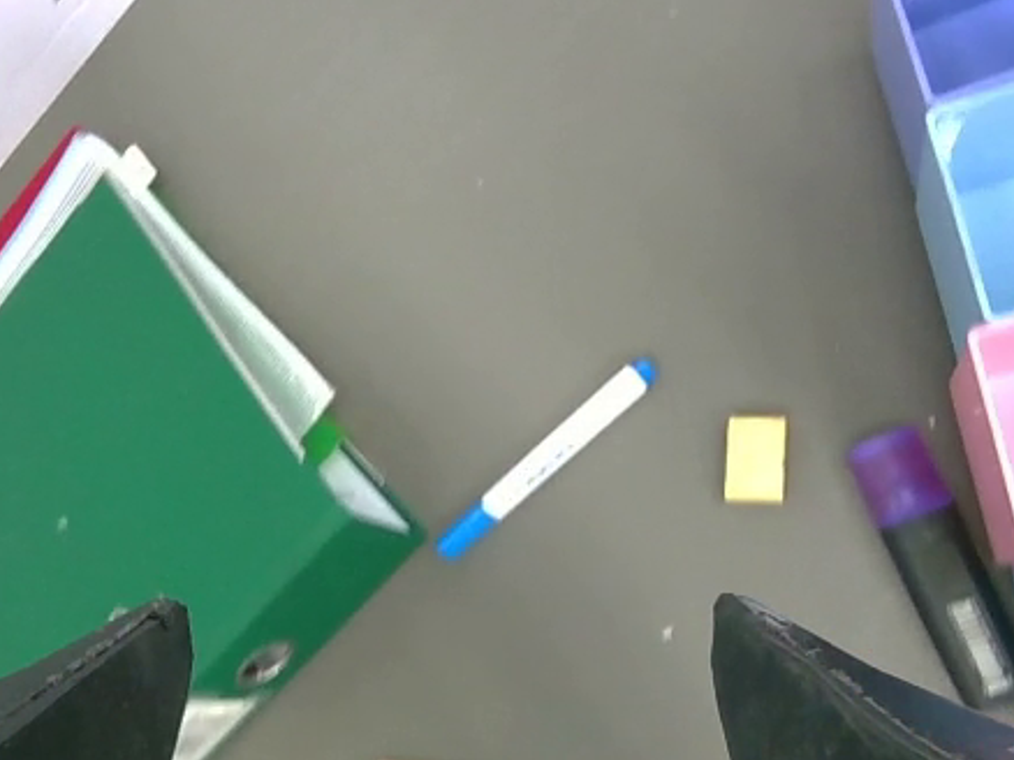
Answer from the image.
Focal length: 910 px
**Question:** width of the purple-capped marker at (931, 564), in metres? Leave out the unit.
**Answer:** 0.026

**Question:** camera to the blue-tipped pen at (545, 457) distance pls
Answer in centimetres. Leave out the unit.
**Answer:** 40.0

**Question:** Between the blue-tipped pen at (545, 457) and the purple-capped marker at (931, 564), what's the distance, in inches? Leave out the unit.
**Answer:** 6.2

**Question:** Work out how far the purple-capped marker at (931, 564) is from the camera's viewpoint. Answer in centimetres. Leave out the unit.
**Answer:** 32.5

